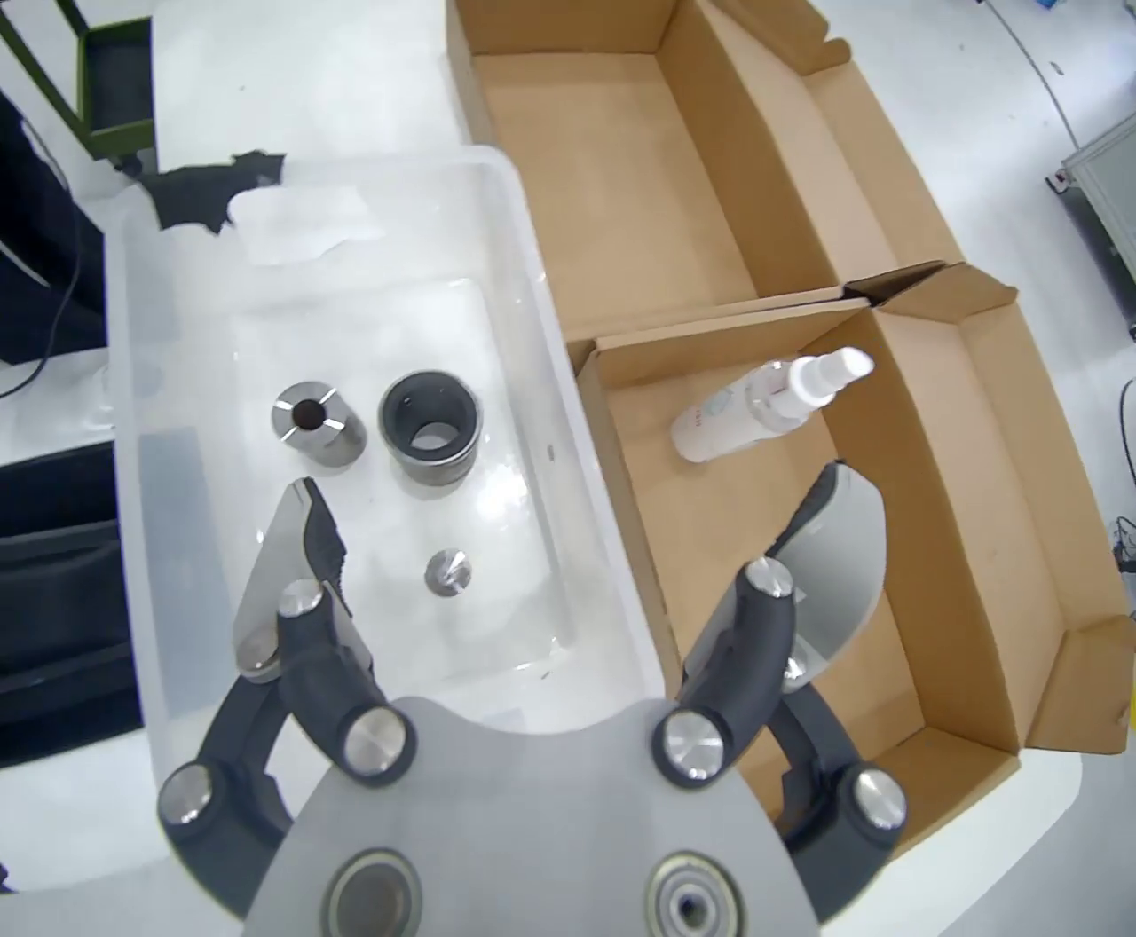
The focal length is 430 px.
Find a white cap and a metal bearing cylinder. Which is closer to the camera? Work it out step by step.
White cap: at (814, 379), depth ≈ 19.3 cm
Metal bearing cylinder: at (428, 414), depth ≈ 24.0 cm
Comparison: 19.3 < 24.0
Closer to the camera: white cap
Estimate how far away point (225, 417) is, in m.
0.262
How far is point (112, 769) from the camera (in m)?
0.384
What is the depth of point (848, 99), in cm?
43.5
